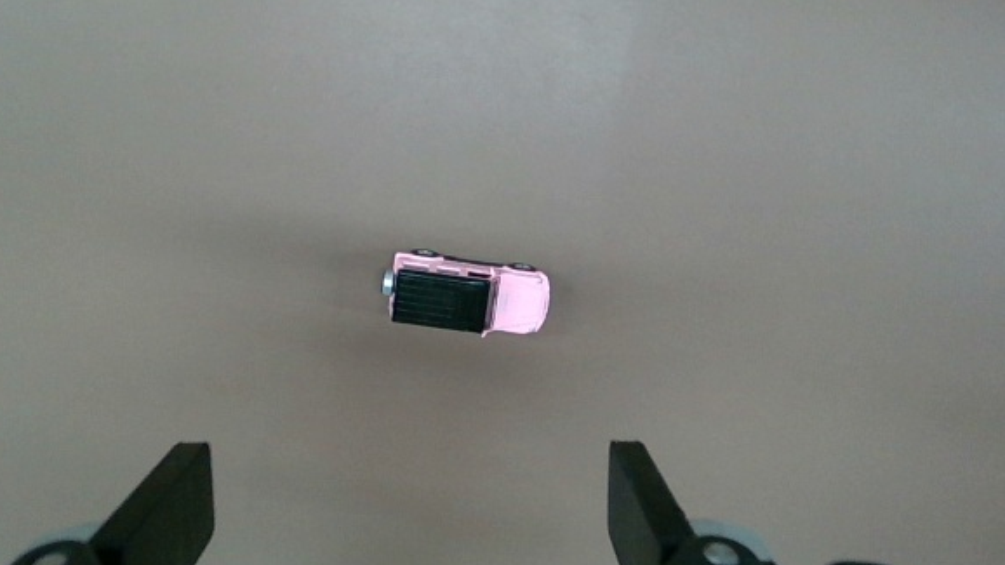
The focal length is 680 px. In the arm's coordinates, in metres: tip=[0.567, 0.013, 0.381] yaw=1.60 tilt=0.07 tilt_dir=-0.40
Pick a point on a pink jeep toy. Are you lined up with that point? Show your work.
Pink jeep toy: at (451, 292)
Spot straight below the gripper: (455, 204)
Error right in the image ≈ -0.003 m
Error up in the image ≈ -0.059 m
Image right, in the arm's axes = (cos(yaw), sin(yaw)) = (cos(1.60), sin(1.60)) = (-0.029, 1.000)
Image up, in the arm's axes = (-sin(yaw), cos(yaw)) = (-1.000, -0.029)
Move = error right × image right + error up × image up = -0.003 × (-0.029, 1.000) + (-0.059) × (-1.000, -0.029) = (0.059, -0.001) m
Goal = tip + move = (0.567, 0.013) + (0.059, -0.001) = (0.626, 0.012) m
Length of the move = √(0.059² + (-0.001)²) = 0.059 m
Lined up (within 0.02 m)? 0.059 ≥ 0.02, so no
